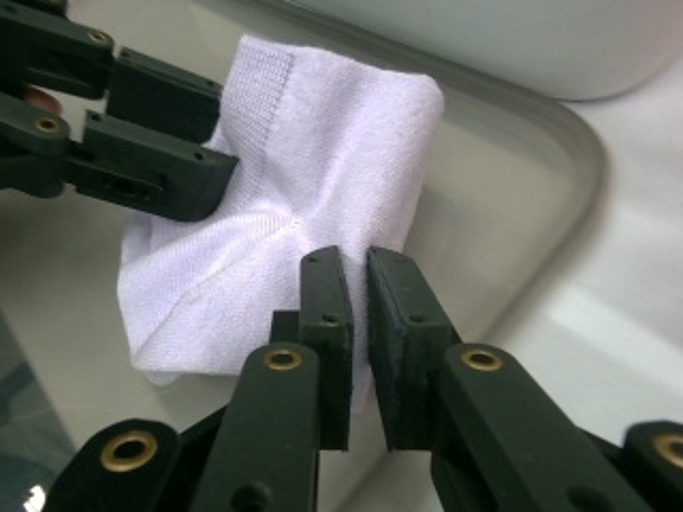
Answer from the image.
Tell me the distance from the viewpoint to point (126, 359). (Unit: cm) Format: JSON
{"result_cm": 13.7}

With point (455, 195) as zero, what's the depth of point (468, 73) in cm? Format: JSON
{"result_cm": 2.3}

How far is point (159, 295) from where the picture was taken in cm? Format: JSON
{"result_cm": 11.4}

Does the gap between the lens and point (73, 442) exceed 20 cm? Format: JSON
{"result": false}

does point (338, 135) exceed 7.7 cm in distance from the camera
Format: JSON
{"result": true}

